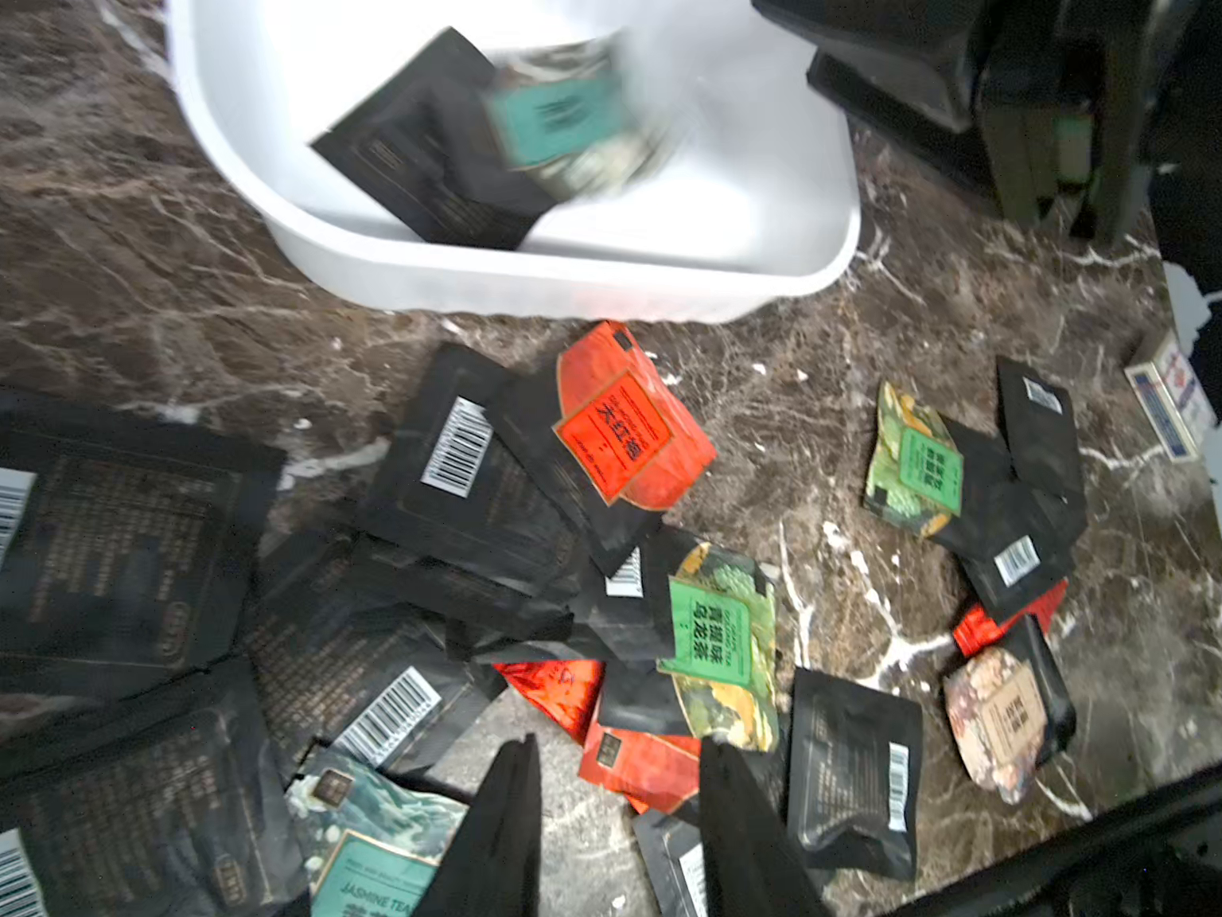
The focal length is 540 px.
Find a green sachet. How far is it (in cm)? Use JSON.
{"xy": [914, 485], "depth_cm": 31.1}
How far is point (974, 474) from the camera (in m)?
0.33
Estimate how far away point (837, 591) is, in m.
0.28
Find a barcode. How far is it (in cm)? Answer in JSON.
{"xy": [453, 466], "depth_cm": 19.2}
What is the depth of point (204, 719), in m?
0.16
